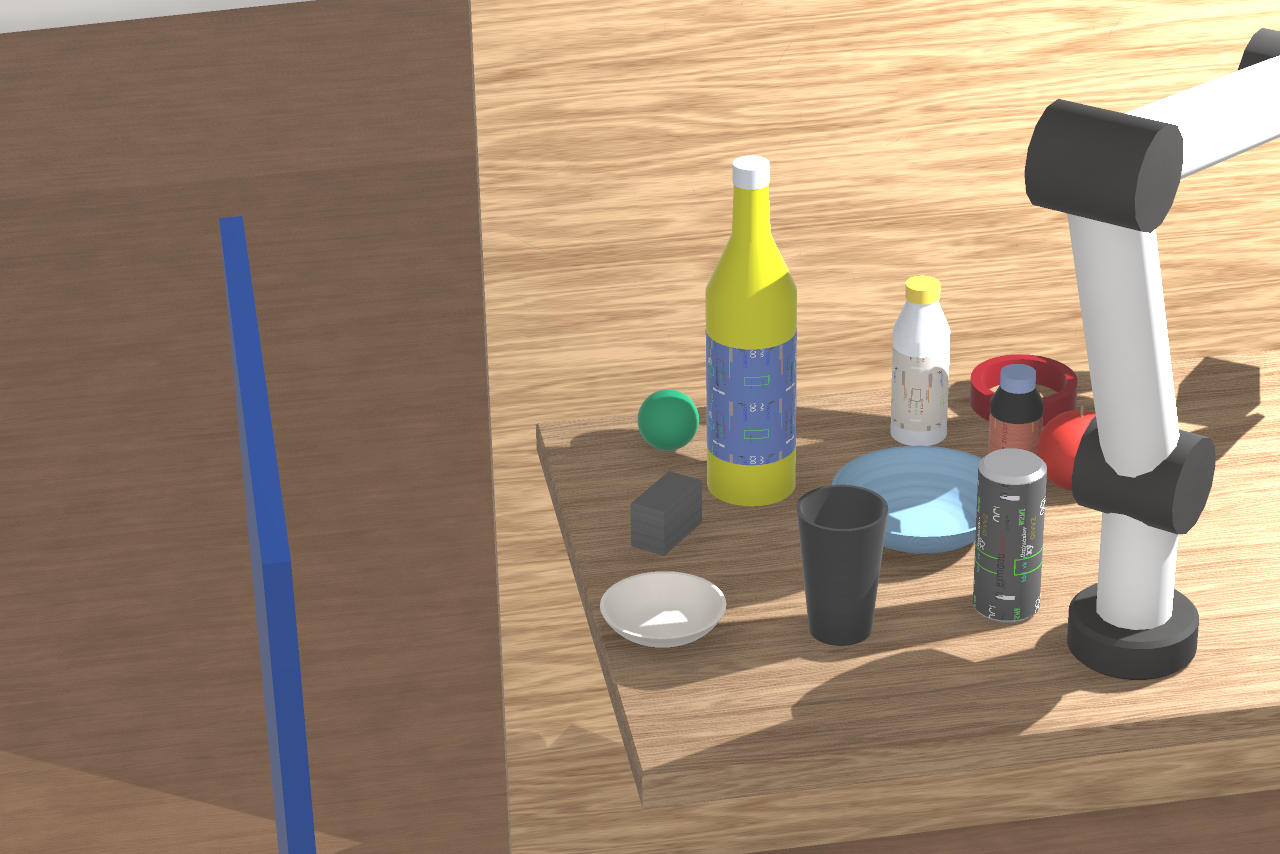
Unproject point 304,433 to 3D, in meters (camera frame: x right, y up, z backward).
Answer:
(-0.464, -0.009, -4.199)

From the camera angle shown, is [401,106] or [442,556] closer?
[442,556]

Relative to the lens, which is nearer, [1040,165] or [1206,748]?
[1040,165]

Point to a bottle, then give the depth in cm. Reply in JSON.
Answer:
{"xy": [751, 354], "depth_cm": 250.9}

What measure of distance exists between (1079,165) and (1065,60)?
920 millimetres

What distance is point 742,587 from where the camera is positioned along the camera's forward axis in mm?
2465

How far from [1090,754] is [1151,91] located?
2.981 feet

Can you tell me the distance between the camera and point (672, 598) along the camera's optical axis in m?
2.437

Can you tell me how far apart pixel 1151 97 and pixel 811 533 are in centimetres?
84.9

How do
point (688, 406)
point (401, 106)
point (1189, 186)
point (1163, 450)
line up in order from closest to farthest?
point (1163, 450) < point (688, 406) < point (1189, 186) < point (401, 106)

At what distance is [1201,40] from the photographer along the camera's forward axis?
296.4cm

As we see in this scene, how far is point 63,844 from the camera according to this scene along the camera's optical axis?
337.9 cm

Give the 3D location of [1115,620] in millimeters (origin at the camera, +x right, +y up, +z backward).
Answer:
(366, -149, -2338)

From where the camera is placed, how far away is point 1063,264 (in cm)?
305.7

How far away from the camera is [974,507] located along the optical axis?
255.0cm

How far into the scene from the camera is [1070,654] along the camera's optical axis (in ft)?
7.775

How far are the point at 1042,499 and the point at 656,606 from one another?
1.050 ft

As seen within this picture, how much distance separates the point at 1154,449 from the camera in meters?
2.244
